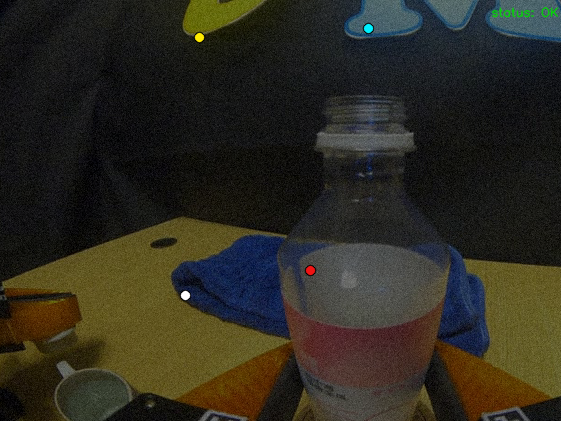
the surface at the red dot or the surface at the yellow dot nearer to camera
the surface at the red dot
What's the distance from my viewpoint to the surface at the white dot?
approximately 33.6cm
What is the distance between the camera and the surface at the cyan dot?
approximately 35.0cm
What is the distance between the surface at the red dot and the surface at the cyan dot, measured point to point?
approximately 43.0cm
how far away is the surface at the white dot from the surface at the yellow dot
approximately 58.3cm
